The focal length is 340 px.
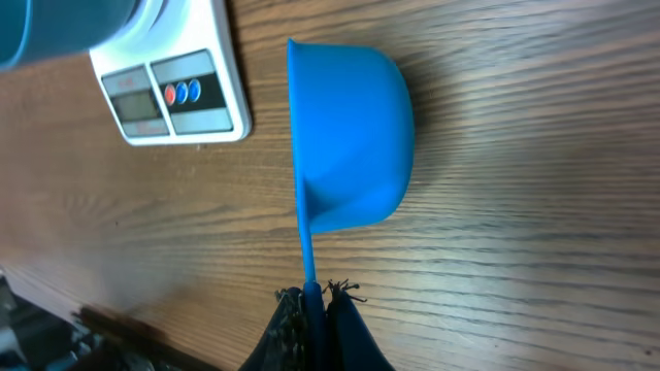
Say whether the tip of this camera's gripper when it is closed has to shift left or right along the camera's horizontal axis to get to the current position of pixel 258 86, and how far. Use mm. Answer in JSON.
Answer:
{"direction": "left", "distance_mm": 47}

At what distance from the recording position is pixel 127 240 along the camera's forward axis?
0.398 m

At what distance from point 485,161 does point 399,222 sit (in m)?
0.062

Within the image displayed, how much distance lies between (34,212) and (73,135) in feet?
0.836

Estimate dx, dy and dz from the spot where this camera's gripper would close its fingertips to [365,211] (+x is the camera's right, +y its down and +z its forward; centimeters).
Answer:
(1.5, -2.4, 3.7)

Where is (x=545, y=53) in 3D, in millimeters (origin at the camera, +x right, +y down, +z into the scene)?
(95, -57, 144)

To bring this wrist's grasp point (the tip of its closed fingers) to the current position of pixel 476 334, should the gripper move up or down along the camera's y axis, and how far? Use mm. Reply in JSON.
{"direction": "down", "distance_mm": 57}

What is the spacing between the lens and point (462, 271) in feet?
0.639

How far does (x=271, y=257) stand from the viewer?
10.85 inches

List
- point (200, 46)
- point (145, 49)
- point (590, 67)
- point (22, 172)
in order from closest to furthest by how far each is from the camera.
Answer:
point (590, 67) → point (200, 46) → point (145, 49) → point (22, 172)

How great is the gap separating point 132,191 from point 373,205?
0.320 meters

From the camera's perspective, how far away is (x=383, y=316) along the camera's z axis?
0.771 ft

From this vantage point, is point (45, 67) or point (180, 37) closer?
point (180, 37)

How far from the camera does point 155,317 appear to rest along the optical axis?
42.5 cm

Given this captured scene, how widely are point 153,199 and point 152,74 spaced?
0.466ft

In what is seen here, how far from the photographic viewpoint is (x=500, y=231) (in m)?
0.177

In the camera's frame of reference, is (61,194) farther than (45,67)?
Yes

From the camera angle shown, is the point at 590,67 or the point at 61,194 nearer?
the point at 590,67

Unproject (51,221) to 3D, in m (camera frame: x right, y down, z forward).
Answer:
(-0.425, 0.057, 0.510)

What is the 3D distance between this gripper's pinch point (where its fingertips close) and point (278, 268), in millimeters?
188

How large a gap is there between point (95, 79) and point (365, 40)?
292 mm

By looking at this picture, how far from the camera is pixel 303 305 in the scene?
78 mm

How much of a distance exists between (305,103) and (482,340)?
0.594 ft

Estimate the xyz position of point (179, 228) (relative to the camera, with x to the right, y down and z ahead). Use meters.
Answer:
(-0.147, 0.044, 0.332)

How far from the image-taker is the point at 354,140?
120mm

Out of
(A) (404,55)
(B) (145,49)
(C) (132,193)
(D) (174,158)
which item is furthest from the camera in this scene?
(C) (132,193)

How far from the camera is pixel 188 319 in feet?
1.252
